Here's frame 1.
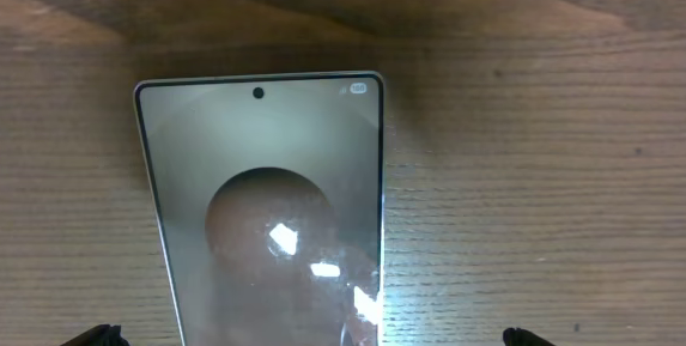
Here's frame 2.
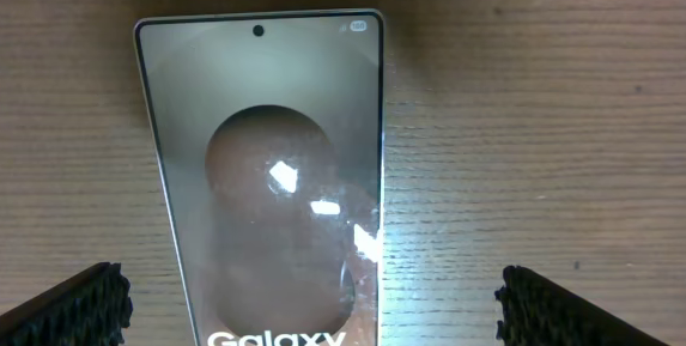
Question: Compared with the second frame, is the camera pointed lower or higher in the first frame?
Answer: higher

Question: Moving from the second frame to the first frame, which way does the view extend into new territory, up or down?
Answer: up

